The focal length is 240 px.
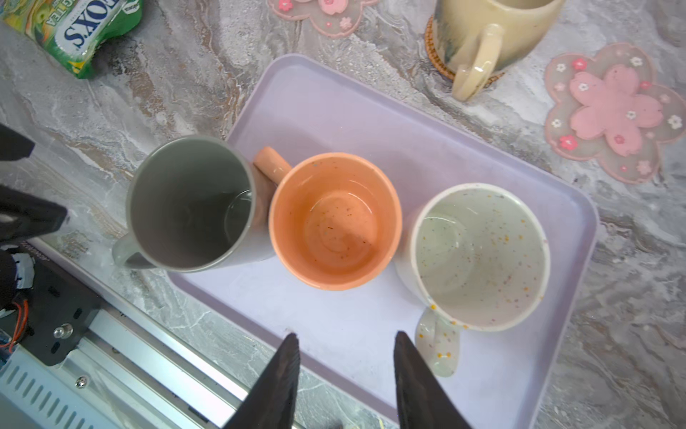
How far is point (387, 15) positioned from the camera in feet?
0.96

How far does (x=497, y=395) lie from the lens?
229 mm

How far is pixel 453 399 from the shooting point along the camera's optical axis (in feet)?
0.75

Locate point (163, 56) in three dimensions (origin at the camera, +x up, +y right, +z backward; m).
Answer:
(0.176, -0.220, -0.294)

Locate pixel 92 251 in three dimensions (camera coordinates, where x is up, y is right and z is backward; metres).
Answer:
(-0.042, -0.274, -0.262)

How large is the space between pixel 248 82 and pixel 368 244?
227 mm

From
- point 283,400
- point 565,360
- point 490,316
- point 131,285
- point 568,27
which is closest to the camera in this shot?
point 283,400

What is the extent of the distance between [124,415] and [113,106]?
312 millimetres

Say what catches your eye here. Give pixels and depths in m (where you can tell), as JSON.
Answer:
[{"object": "rattan coaster", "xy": [434, 59]}, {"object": "speckled white mug", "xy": [478, 256], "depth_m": 0.233}]

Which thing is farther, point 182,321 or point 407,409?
point 182,321

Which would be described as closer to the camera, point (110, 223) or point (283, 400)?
point (283, 400)

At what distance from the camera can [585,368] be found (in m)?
0.23

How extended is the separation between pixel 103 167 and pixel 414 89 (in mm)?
368

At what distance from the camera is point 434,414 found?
6.1cm

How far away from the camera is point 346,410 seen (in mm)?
233

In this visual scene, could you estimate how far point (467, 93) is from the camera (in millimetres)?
209

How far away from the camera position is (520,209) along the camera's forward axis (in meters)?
0.16

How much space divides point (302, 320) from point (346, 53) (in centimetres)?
28.6
